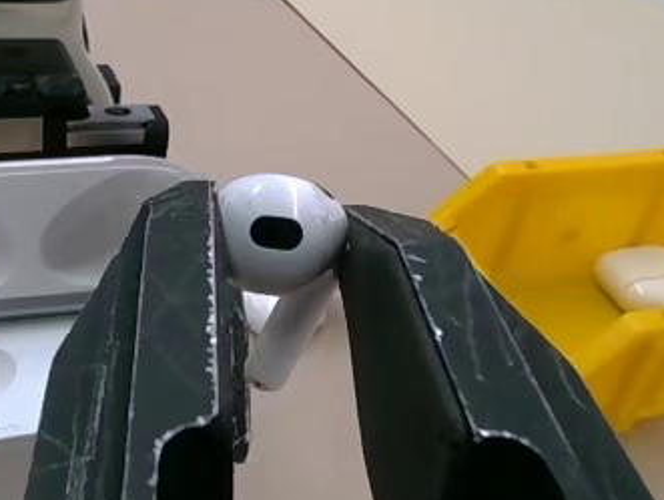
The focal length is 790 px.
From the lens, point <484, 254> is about 0.411 metres away.
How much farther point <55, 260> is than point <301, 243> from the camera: 0.026 metres.
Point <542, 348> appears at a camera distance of 0.072 metres.
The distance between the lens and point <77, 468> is 0.058 metres.
